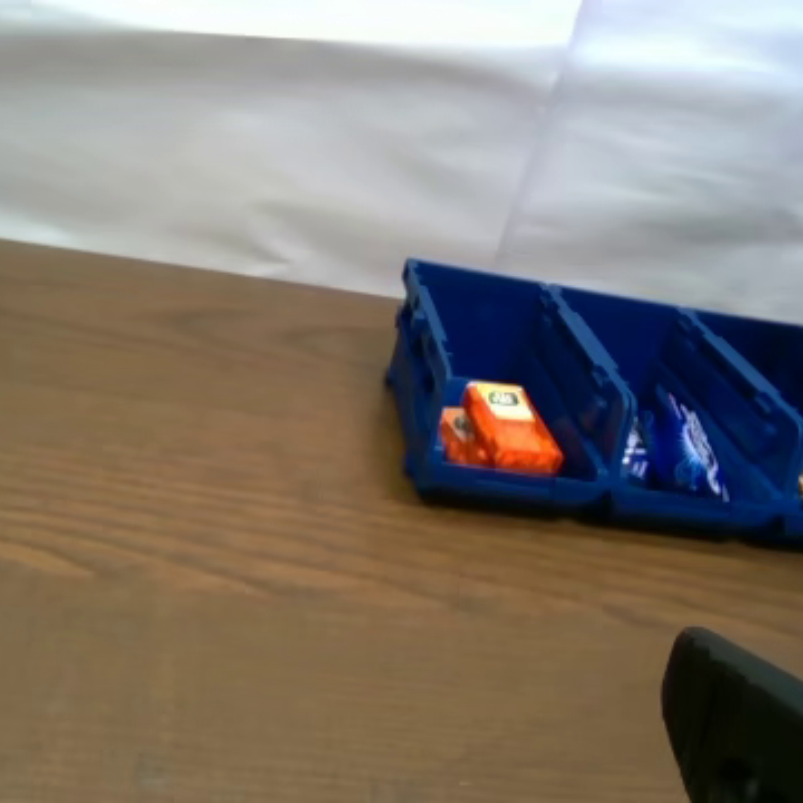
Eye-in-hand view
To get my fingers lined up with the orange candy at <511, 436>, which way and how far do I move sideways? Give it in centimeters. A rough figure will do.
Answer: 9 cm right
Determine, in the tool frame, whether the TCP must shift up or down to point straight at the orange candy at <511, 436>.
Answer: down
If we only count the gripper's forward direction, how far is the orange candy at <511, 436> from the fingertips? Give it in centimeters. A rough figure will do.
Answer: 27 cm
